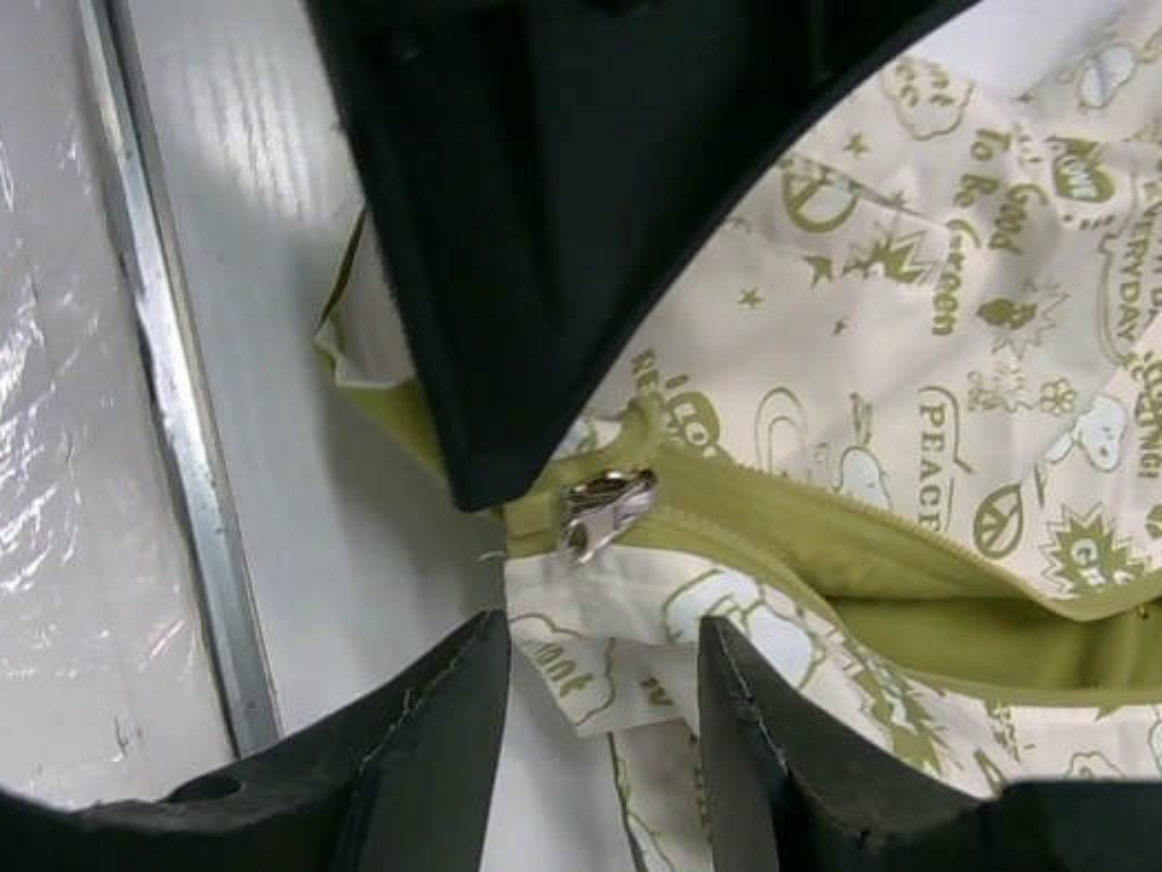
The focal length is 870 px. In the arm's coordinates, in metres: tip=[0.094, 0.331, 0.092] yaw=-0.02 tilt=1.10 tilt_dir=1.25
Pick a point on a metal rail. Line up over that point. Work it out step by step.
Metal rail: pixel (171, 377)
Going straight down, the gripper lands at: (558, 635)
Error right in the image ≈ -0.068 m
Error up in the image ≈ 0.057 m
Image right, in the arm's axes = (cos(yaw), sin(yaw)) = (cos(-0.02), sin(-0.02)) = (1.000, -0.020)
Image up, in the arm's axes = (-sin(yaw), cos(yaw)) = (0.020, 1.000)
Move = error right × image right + error up × image up = -0.068 × (1.000, -0.020) + 0.057 × (0.020, 1.000) = (-0.067, 0.058) m
Goal = tip + move = (0.094, 0.331) + (-0.067, 0.058) = (0.027, 0.389) m
Distance to move = √((-0.067)² + 0.058²) = 0.089 m
Already lined up (within 0.02 m)? 0.089 ≥ 0.02, so no
